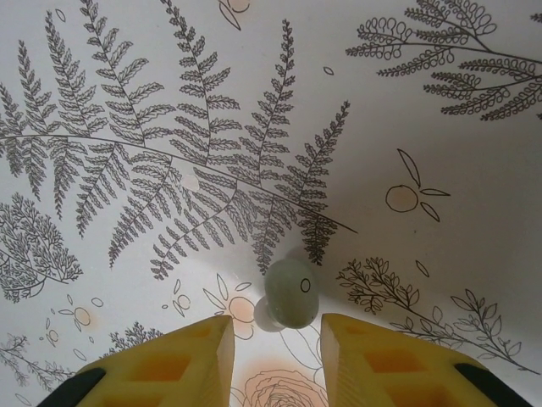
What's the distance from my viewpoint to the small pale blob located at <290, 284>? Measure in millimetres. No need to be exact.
98 mm
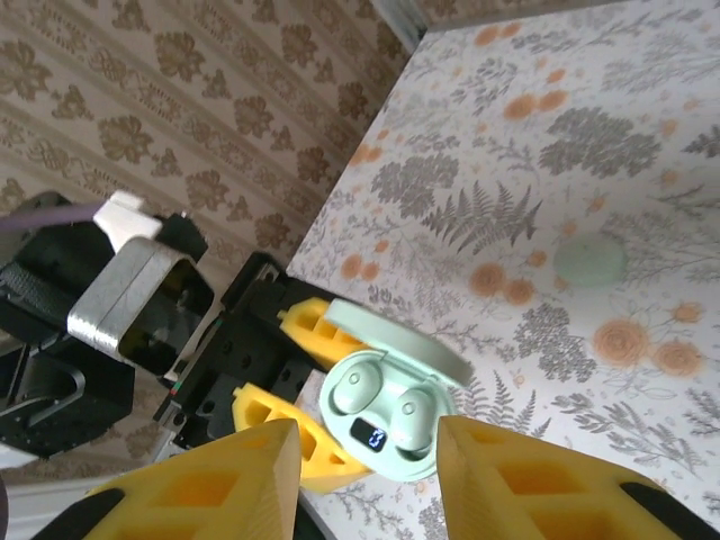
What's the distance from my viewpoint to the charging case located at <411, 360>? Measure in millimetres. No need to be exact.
143 mm
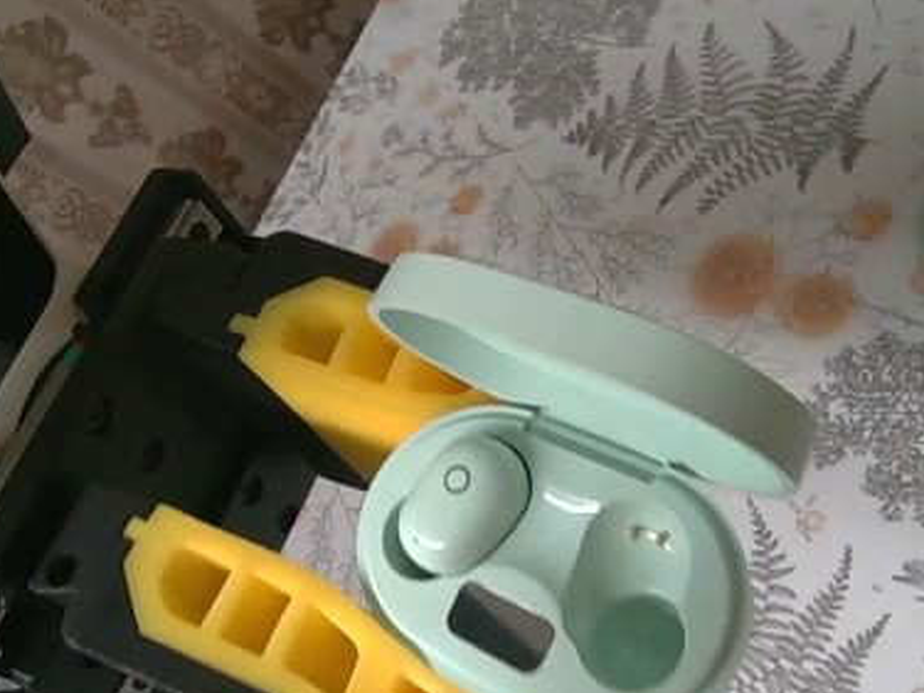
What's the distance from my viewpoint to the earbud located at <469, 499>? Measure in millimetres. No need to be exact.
138 mm
